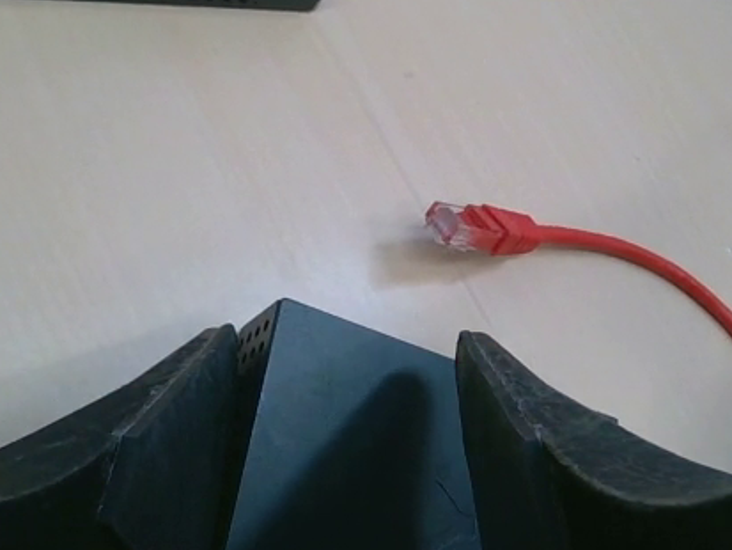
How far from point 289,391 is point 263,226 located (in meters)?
0.05

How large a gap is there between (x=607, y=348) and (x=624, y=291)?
0.03 meters

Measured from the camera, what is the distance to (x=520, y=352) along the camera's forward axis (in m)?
0.21

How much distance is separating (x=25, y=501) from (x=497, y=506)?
7.2cm

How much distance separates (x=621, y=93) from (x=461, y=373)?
19.1cm

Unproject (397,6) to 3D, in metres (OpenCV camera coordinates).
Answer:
(0.011, -0.090, 0.231)

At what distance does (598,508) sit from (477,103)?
0.19m

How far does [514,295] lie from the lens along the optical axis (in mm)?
213

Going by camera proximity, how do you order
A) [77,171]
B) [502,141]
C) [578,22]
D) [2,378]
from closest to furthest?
[2,378], [77,171], [502,141], [578,22]

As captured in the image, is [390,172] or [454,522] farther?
[390,172]

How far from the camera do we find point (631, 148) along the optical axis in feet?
0.90

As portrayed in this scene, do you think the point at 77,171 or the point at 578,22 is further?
the point at 578,22

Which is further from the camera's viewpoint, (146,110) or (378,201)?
(378,201)

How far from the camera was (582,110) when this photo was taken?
0.868ft

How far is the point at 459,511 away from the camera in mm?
149

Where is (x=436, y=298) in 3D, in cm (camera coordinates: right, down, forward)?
(2.0, 0.7, 19.7)

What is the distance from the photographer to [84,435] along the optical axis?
90 mm

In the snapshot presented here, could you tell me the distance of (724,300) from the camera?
0.27 metres

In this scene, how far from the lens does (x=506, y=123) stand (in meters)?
0.24

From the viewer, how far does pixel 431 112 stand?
0.727ft

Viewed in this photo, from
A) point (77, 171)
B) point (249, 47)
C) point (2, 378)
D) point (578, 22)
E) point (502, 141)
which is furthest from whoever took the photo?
point (578, 22)

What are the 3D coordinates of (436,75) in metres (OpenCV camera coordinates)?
(0.024, -0.066, 0.229)

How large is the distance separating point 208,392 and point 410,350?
0.161ft
